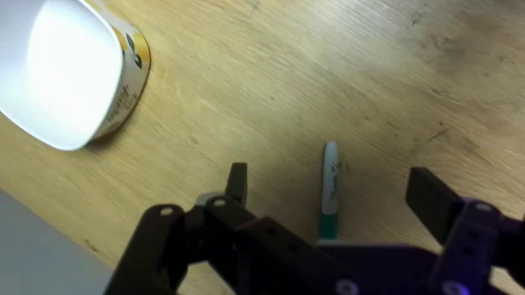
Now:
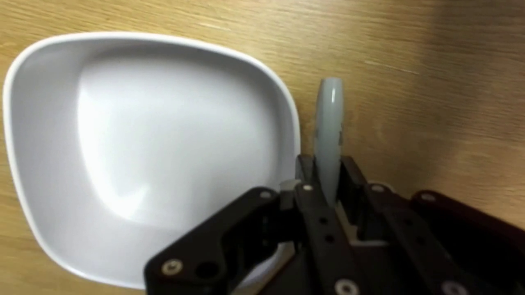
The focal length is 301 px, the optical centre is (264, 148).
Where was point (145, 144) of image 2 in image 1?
[48, 45]
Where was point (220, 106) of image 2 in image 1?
[93, 38]
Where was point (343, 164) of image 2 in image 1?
on the gripper
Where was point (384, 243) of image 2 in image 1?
on the gripper
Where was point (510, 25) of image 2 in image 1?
[262, 53]
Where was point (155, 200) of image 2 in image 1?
[45, 84]
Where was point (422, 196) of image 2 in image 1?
on the gripper
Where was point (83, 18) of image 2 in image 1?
out of view
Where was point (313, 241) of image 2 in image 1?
on the gripper
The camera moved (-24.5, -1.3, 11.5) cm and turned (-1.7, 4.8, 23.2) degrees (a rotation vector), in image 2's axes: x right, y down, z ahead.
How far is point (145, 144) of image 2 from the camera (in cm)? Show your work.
Match in image 1: (48, 45)
Lens distortion: small
Corrected for the turn = (48, 45) rotated by (1.7, -4.8, -23.2) degrees = (-22, 134)
Shift in x = -22 - 145 = -167 px
Pixels from centre = -22 - 264 = -286 px
Depth = (focal length · move right - pixels from centre · move ahead) / shift = (301 · (-24.5) - (-286) · 11.5) / (-167) = (-7374.5 - (-3289)) / (-167) = -4085.5 / (-167) = 24.5 cm
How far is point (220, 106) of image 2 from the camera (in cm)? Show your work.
Match in image 1: (93, 38)
Lens distortion: small
Corrected for the turn = (93, 38) rotated by (1.7, -4.8, -23.2) degrees = (23, 108)
Shift in x = 23 - 220 = -197 px
Pixels from centre = 23 - 264 = -241 px
Depth = (focal length · move right - pixels from centre · move ahead) / shift = (301 · (-24.5) - (-241) · 11.5) / (-197) = (-7374.5 - (-2771.5)) / (-197) = -4603 / (-197) = 23.4 cm
